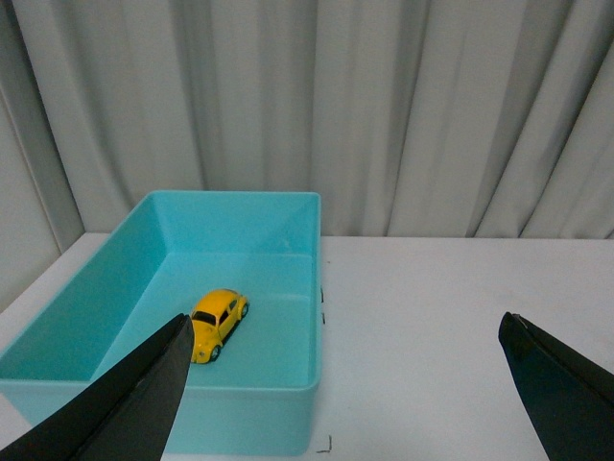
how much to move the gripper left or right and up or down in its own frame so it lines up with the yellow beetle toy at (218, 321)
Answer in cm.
Go 10.3 cm to the left and 21.3 cm down.
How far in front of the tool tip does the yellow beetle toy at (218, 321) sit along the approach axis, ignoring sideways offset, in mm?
It's 231 mm.
